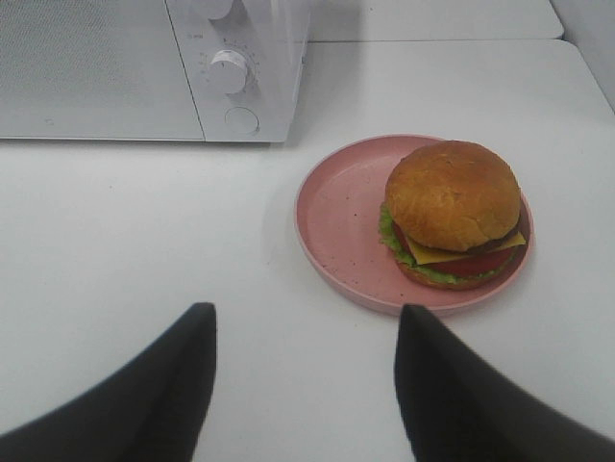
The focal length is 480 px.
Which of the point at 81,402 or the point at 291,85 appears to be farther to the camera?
the point at 291,85

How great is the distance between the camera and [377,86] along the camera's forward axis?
60.0 centimetres

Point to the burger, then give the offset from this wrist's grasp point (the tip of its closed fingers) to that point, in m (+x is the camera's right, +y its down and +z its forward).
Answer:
(454,213), offset (0.102, -0.032, 0.217)

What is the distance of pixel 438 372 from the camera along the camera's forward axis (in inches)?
3.56

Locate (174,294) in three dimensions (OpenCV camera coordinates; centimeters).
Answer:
(-11.6, 6.9, 41.7)

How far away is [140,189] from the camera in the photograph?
50.8cm

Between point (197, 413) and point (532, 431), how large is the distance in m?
0.066

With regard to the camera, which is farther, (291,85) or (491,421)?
(291,85)

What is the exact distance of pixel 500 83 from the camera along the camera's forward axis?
22.97 inches

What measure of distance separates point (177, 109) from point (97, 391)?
0.446 m

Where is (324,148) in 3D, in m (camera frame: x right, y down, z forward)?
(0.018, -0.072, 0.530)

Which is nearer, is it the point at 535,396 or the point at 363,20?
the point at 535,396

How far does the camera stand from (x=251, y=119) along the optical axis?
49.8 cm

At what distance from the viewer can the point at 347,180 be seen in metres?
0.483

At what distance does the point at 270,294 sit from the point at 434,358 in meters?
0.325

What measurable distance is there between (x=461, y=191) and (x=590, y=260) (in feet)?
0.515

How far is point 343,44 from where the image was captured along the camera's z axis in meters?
0.673

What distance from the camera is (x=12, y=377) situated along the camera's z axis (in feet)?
1.242
